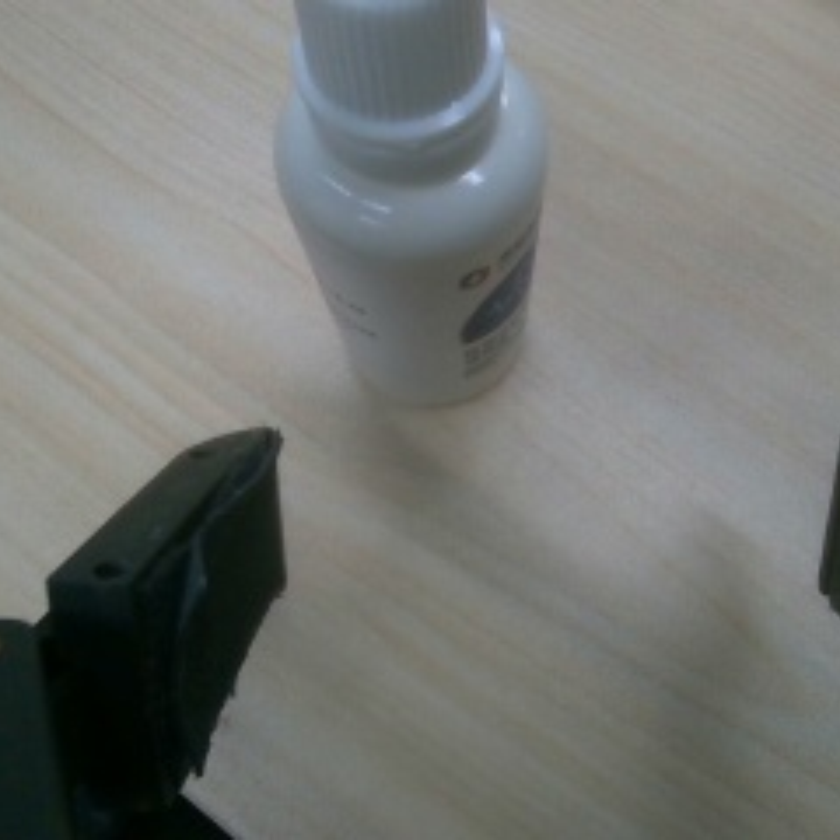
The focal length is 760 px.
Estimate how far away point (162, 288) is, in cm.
13.3
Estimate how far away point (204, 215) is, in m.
0.137
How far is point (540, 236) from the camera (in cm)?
13.7
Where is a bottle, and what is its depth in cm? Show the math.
Location: (414, 229)
Endpoints: (285, 203), (540, 203)
Apparent size = 540 - 285 = 255 px
Physical size ≈ 2.7 cm
Distance from the camera = focal length · physical size / apparent size = 760 · 2.7 / 255 = 8.0 cm
